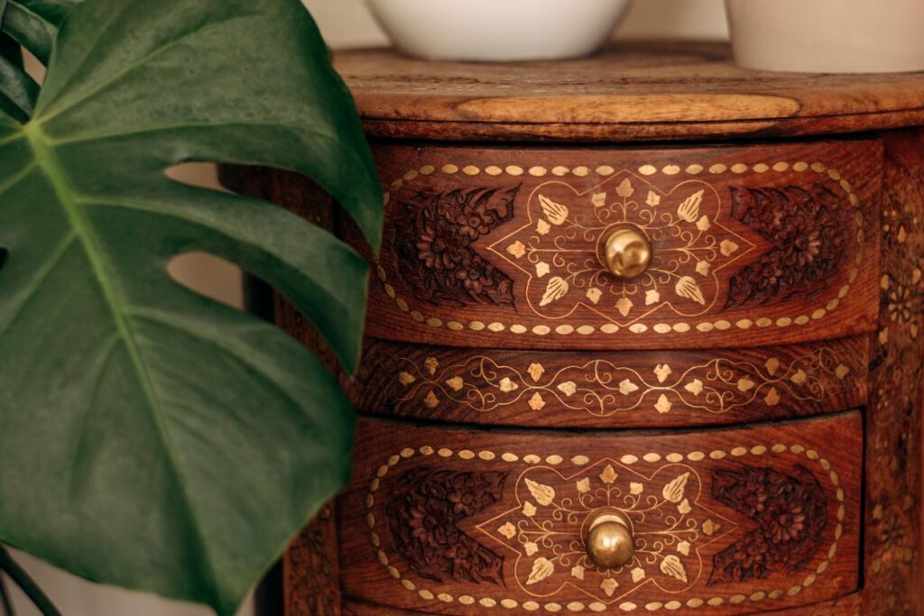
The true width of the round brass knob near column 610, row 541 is 3 centimeters.
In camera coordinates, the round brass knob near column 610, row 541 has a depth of 80 centimeters.
